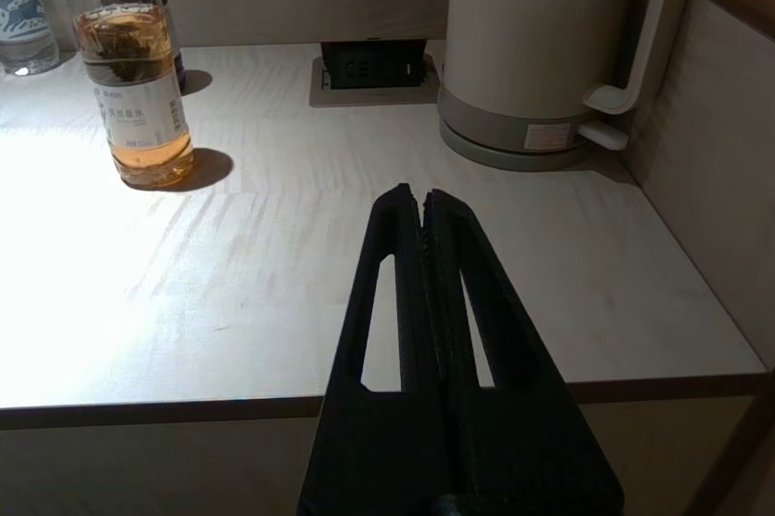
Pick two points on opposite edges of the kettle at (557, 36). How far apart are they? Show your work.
Physical span ≈ 16.8 cm
Edge pixels: (449, 17), (668, 57)
Span in pixels = sqrt((668 - 449)^2 + (57 - 17)^2) = 223 px
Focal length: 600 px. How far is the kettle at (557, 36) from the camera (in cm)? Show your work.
Depth = focal length * physical span / span in pixels = 600 * 16.8 / 223 = 45.2 cm
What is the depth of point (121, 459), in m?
0.34
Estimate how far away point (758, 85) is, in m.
0.33
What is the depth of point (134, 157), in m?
0.47
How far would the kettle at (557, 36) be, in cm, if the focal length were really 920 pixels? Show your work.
Depth = focal length * physical span / span in pixels = 920 * 16.8 / 223 = 69.3 cm
